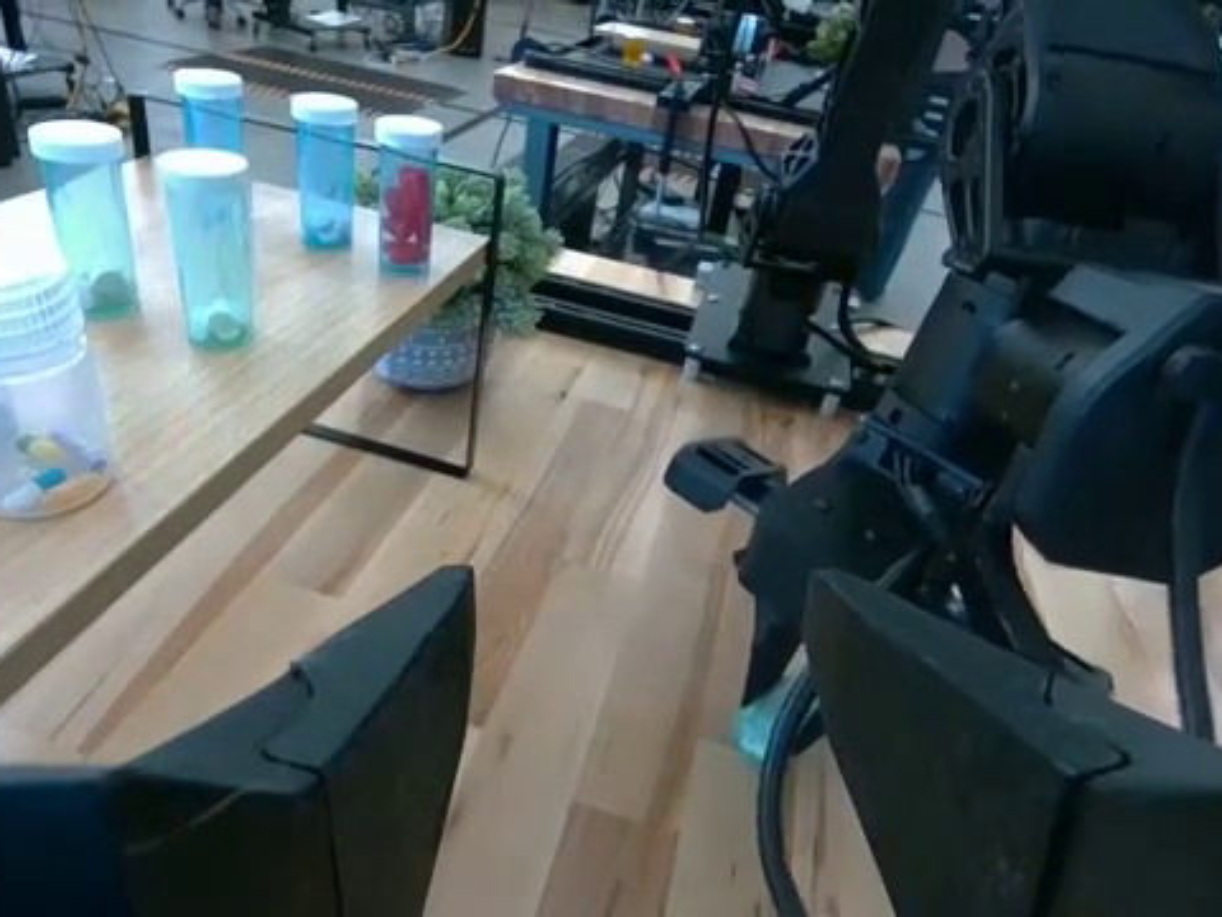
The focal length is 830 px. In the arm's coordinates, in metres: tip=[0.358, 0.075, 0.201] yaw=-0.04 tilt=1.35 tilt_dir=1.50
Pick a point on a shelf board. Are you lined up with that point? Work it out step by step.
Shelf board: pixel (143, 510)
Going straight down, the gripper lands: below the image
Gap right in the image ≈ -0.116 m
Gap up in the image ≈ 0.092 m
Image right, in the arm's axes = (cos(yaw), sin(yaw)) = (cos(-0.04), sin(-0.04)) = (0.999, -0.040)
Image up, in the arm's axes = (-sin(yaw), cos(yaw)) = (0.040, 0.999)
Move = gap right × image right + gap up × image up = -0.116 × (0.999, -0.040) + 0.092 × (0.040, 0.999) = (-0.112, 0.097) m
Target = tip + move = (0.358, 0.075) + (-0.112, 0.097) = (0.246, 0.172) m
Distance to move = √((-0.112)² + 0.097²) = 0.148 m
Lined up (within 0.02 m)? 0.148 ≥ 0.02, so no
